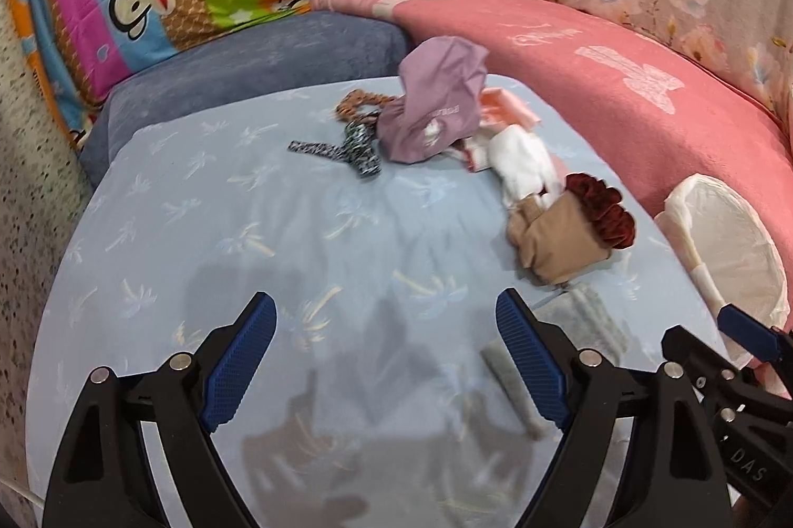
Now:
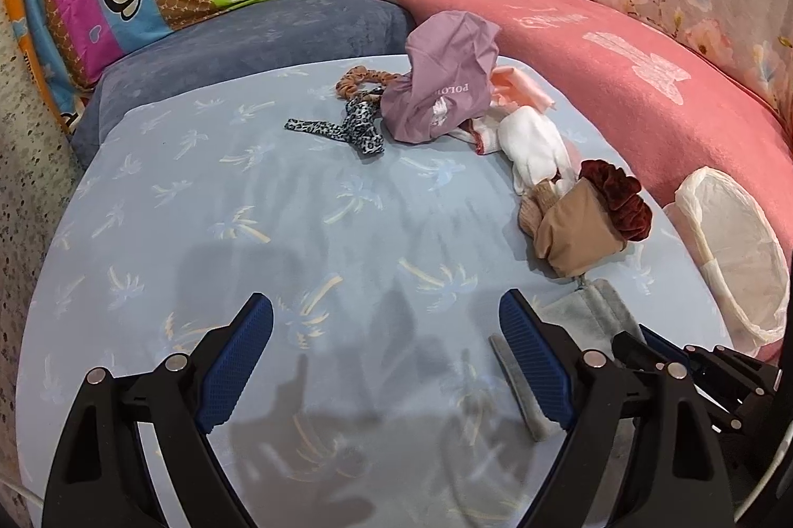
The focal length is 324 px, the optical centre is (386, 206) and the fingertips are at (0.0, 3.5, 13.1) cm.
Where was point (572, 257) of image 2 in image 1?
[555, 266]
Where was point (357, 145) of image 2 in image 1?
[355, 165]
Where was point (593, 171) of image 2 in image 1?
[575, 185]
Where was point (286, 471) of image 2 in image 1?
[286, 466]
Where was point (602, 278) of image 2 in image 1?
[585, 283]
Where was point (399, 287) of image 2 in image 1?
[392, 297]
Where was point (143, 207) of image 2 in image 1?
[153, 223]
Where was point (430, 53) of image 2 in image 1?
[421, 78]
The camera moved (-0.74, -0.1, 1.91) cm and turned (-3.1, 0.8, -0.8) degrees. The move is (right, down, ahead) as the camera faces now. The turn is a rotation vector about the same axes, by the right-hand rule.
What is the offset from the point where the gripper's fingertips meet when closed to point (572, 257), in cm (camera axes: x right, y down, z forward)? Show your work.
In image 1: (555, 266)
Lens distortion: too large to triangulate
Depth ≈ 18.5 cm
Right of the camera ≈ 12.1 cm
Down from the camera ≈ 3.4 cm
Offset = (right, down, depth) − fingertips = (12.1, 3.4, 18.5) − (0.0, 3.5, 13.1) = (12.1, -0.1, 5.4) cm
Would closing now pinch that exact spot? no
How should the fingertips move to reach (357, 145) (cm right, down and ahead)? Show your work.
In image 1: (355, 165)
Lens distortion: small
Without the rotation = (355, 165) rotated by (3.1, -0.8, 0.8) degrees = (351, 147)
Disparity in x = 351 − 357 = -6 px, too small to triangulate
Depth ≈ 28.6 cm
Right of the camera ≈ -2.7 cm
Down from the camera ≈ -5.5 cm
Offset = (right, down, depth) − fingertips = (-2.7, -5.5, 28.6) − (0.0, 3.5, 13.1) = (-2.7, -9.0, 15.5) cm
Would closing now pinch that exact spot? no
